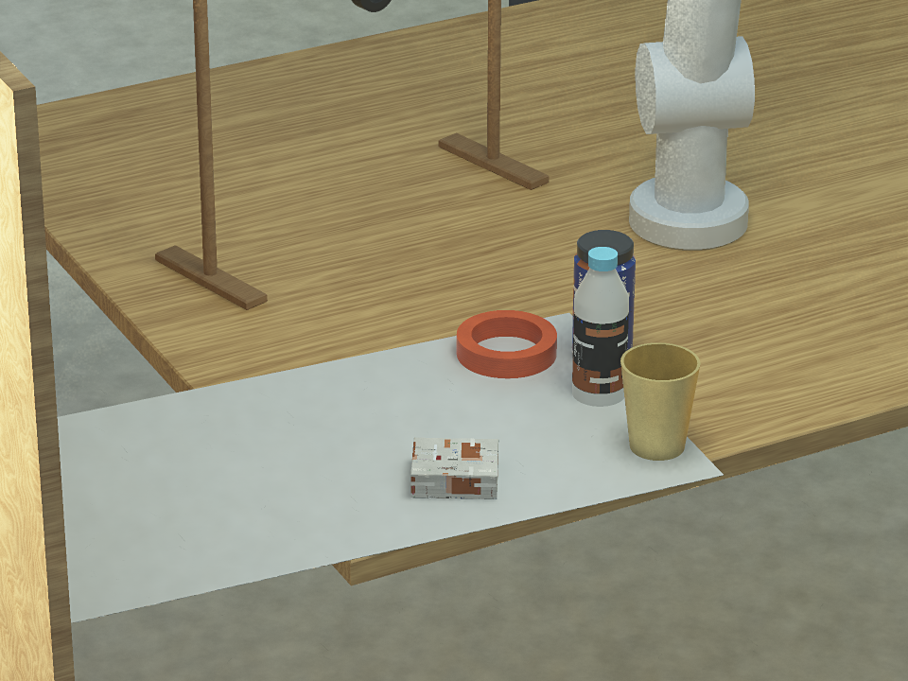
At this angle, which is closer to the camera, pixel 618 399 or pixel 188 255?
pixel 618 399

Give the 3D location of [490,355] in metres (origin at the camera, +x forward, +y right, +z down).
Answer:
(3.377, 0.038, 0.015)

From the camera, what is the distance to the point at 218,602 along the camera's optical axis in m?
4.494

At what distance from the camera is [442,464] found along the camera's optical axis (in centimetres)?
317.6

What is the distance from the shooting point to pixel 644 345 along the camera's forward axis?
324.3 cm

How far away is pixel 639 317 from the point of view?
3.502 meters

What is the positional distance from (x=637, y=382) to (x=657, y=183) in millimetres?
519

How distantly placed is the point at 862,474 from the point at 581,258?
1.555 m

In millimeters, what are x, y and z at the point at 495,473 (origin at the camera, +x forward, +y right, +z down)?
(3162, 41, 131)

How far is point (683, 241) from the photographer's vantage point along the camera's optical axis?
3.631m

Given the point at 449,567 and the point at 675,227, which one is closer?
the point at 675,227

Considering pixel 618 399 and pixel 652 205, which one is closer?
pixel 618 399

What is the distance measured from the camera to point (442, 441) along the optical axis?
3215 mm

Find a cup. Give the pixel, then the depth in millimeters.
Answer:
[658, 398], 3191 millimeters

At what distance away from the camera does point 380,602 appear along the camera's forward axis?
4495mm

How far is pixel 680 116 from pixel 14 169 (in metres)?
1.070

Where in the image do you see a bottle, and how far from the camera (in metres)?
[600, 331], 3.288 metres

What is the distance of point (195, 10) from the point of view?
340.6cm

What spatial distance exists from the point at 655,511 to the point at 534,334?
1309mm
